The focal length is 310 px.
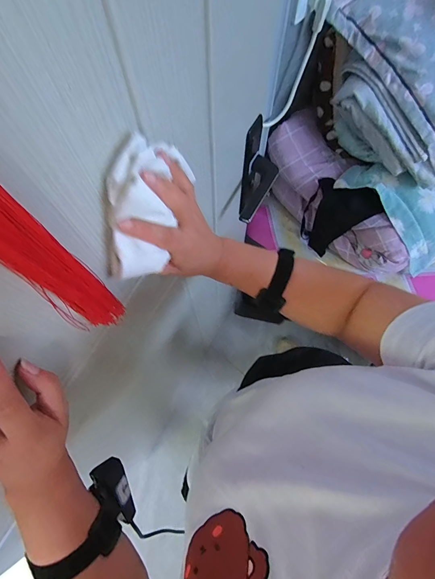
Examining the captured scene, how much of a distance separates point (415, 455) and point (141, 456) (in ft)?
4.33

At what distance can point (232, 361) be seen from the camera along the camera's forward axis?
1.36 metres

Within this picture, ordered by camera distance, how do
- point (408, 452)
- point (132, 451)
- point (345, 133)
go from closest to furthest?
point (408, 452)
point (345, 133)
point (132, 451)

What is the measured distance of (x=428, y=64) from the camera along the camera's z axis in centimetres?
54.8

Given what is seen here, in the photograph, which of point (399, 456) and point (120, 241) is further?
point (120, 241)

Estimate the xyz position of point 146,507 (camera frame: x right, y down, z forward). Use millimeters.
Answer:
(-278, 847, 1195)

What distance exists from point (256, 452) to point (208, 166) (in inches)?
24.98

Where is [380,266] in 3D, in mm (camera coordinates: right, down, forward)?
(409, -57, 772)

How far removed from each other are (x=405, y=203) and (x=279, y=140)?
1.055 feet

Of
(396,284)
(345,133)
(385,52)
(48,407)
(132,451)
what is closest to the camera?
(48,407)

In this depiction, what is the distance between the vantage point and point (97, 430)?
123.7 centimetres

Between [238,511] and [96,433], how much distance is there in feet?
3.88

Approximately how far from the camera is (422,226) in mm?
699

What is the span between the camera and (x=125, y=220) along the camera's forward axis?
25.6cm

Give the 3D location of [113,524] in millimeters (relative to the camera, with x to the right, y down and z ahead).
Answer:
(-107, 244, 318)

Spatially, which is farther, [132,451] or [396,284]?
[132,451]

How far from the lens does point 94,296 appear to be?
0.874 ft

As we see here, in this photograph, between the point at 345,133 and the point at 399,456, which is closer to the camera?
the point at 399,456

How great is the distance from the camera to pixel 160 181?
0.26 m

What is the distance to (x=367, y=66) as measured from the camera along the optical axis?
0.58m

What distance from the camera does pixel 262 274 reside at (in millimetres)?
377

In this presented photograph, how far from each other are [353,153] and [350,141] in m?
0.03

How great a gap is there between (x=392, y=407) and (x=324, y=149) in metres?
0.70
